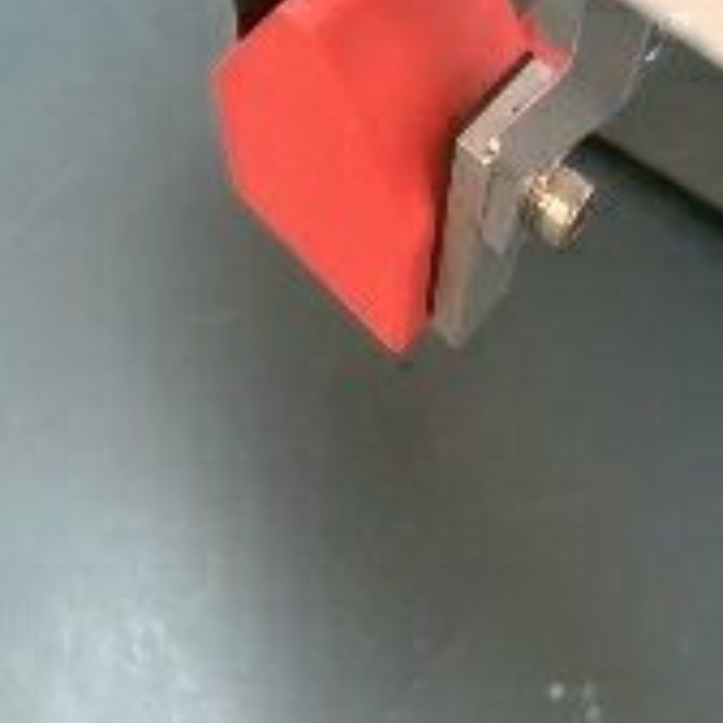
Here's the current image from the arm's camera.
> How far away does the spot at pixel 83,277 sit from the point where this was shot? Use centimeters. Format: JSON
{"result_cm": 21.5}
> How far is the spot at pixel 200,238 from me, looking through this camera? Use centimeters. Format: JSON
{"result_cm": 22.8}
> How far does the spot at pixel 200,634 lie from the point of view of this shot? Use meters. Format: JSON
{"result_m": 0.174}
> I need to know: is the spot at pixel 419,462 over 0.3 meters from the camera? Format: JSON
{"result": false}
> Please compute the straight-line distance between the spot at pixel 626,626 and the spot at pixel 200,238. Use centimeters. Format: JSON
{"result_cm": 15.9}
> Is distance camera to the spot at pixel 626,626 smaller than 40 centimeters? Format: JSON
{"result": true}
